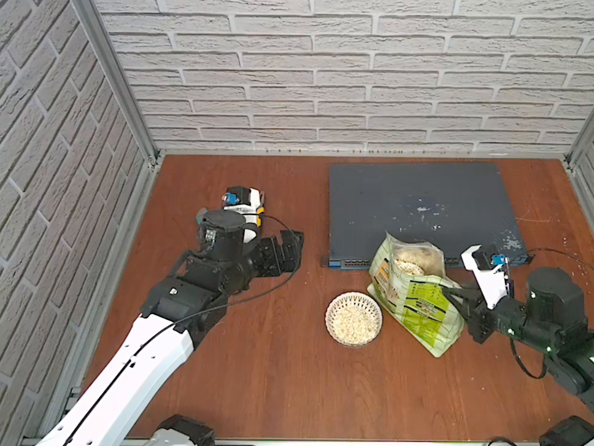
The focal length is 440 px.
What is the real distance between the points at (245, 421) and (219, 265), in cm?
39.6
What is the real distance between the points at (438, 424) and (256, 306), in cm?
42.4
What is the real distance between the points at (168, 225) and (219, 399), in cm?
44.2
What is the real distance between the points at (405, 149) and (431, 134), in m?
0.086
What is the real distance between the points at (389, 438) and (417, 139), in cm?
74.8
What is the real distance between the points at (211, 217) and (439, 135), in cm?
79.9
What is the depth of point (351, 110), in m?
1.161
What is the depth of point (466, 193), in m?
1.108
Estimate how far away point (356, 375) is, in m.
0.860
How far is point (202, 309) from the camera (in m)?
0.530
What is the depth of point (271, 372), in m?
0.866
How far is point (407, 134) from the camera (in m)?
1.222
